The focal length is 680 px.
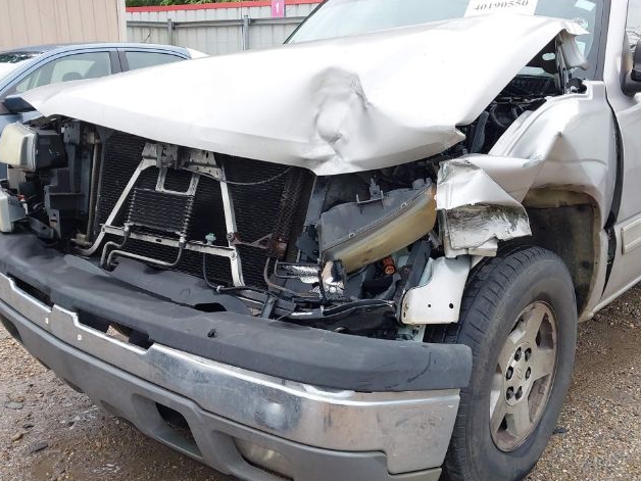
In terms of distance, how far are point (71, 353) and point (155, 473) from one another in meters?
0.74

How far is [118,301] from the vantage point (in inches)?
82.0

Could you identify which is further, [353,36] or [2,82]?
[2,82]

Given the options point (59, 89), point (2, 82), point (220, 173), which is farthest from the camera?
point (2, 82)

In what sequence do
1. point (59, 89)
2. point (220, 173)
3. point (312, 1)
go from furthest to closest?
point (312, 1), point (59, 89), point (220, 173)

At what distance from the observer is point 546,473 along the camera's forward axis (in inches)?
103

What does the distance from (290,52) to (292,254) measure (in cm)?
80

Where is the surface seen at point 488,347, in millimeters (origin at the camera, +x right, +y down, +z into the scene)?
(494, 315, 1994)

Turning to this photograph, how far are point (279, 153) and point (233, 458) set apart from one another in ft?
2.87

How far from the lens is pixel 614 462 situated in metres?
2.66

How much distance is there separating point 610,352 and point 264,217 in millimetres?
2390

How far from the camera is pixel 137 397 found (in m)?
2.05

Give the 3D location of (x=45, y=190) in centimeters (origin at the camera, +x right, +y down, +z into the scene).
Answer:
(-107, -20, 268)

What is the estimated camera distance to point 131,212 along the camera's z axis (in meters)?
2.45

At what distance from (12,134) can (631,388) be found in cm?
301

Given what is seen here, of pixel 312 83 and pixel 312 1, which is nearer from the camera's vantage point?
pixel 312 83

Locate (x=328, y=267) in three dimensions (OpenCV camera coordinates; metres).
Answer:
(0.02, 0.08, 1.95)

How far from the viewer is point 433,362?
1.79 metres

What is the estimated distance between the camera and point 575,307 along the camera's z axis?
2.53 meters

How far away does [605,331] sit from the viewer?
3.95 metres

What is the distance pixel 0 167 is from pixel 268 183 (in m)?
4.20

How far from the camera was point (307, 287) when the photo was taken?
2.04 metres

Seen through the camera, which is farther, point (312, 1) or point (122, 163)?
point (312, 1)
